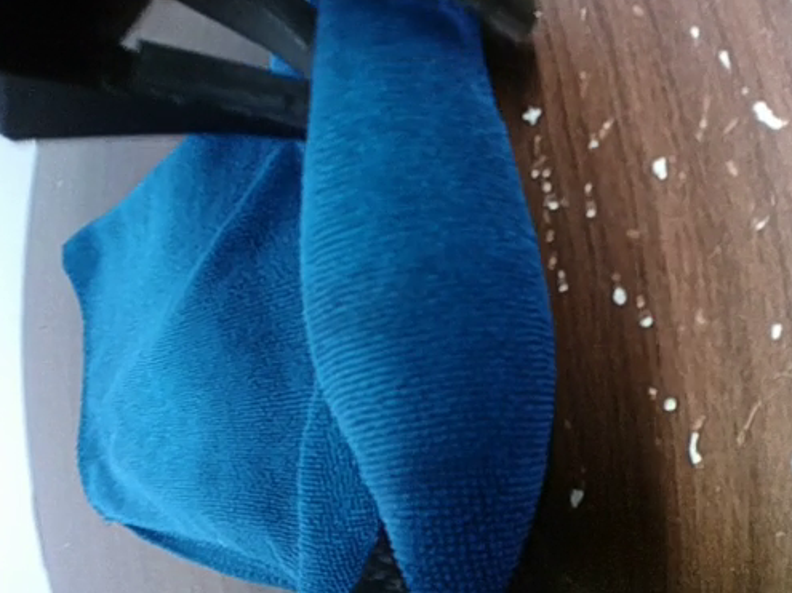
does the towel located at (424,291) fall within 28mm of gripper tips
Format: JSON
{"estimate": false}

